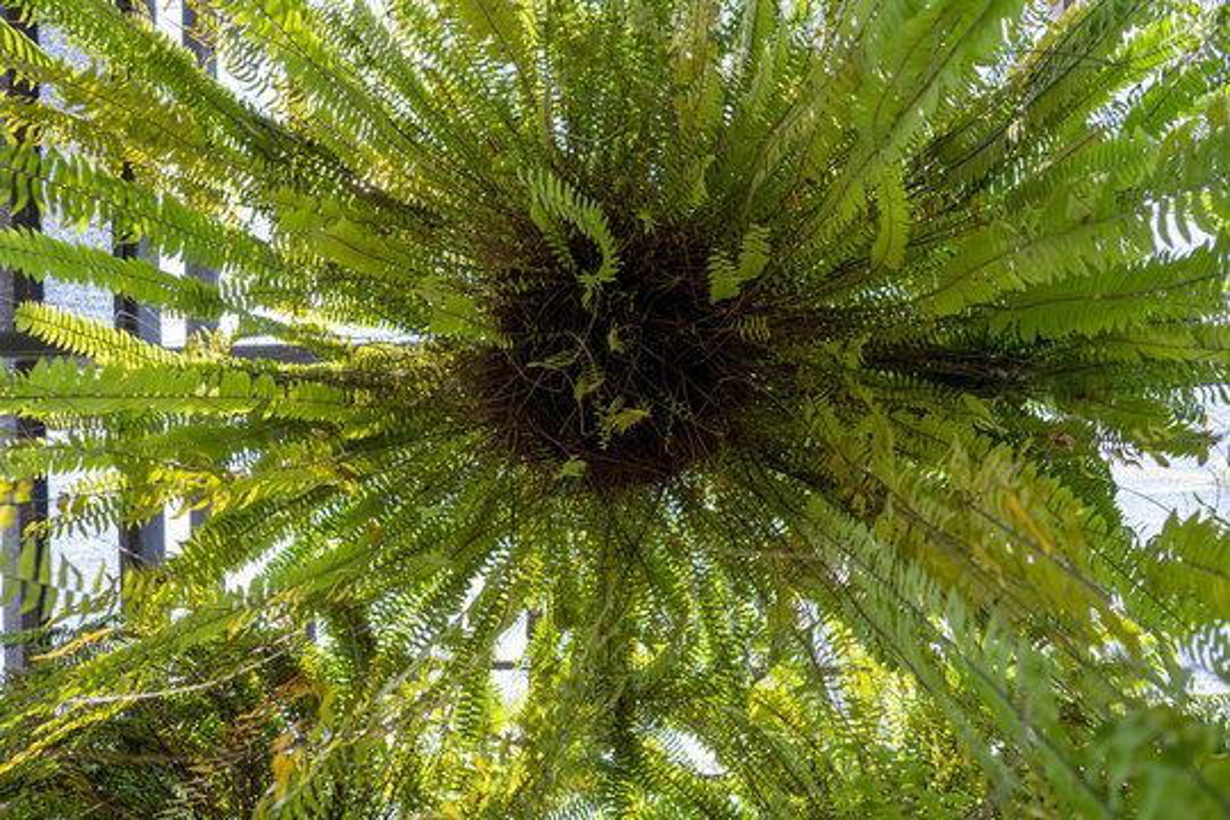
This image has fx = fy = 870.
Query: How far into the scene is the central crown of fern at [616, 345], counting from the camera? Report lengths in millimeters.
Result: About 718 millimeters
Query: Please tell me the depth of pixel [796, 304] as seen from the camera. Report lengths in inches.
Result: About 29.8 inches
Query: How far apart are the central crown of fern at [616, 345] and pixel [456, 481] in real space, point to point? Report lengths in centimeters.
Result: About 24.9 centimeters
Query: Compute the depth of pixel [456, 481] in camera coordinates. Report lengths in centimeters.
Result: About 86.3 centimeters
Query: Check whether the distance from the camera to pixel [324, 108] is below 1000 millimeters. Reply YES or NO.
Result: YES
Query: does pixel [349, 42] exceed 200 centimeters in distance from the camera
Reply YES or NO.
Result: NO
